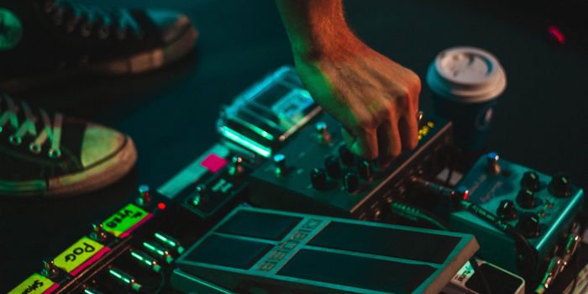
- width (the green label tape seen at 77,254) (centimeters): 1.9
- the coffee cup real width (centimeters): 7.7
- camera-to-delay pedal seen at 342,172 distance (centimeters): 106.2
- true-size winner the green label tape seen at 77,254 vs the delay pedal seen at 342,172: delay pedal
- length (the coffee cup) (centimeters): 11.0
